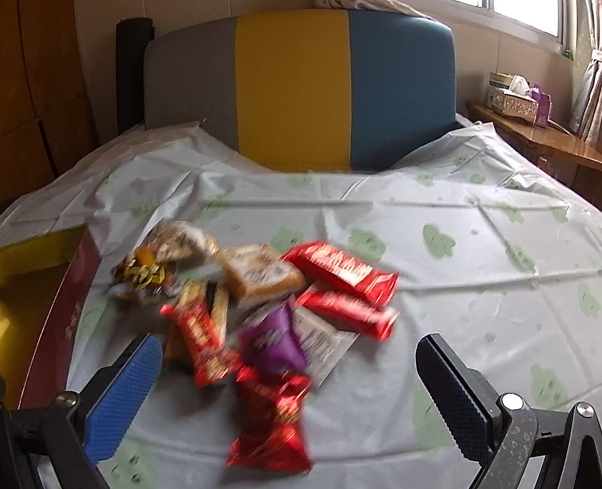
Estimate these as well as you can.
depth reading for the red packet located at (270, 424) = 6.6 inches.
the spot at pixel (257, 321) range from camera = 10.2 inches.
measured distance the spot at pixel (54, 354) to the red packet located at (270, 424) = 7.7 inches.
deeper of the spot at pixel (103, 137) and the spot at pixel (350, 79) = The spot at pixel (103, 137).
